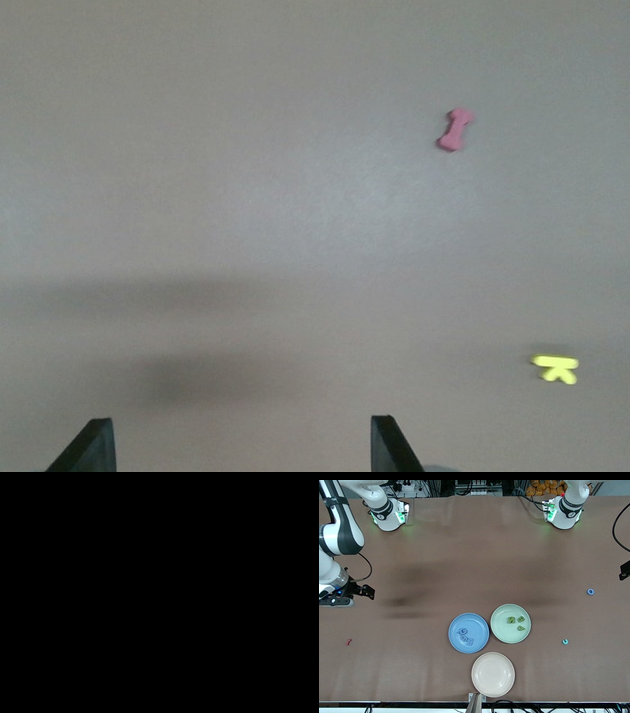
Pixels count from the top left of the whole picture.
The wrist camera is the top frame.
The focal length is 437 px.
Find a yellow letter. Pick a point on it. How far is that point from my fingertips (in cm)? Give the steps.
Where the fingertips would meet: at (243, 423), depth: about 16.4 cm
Yellow letter: at (555, 368), depth: about 34.5 cm
Ahead = object depth - fingertip depth = 34.5 - 16.4 = 18.1 cm
Right of the fingertips: about 23.7 cm
Down from the fingertips: about 2.3 cm
Total distance = sqrt(ahead^2 + right^2 + down^2) = sqrt(18.1^2 + 23.7^2 + 2.3^2) = 29.9 cm
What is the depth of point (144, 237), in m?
0.349
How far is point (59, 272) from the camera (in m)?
0.351
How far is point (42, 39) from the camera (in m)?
0.339
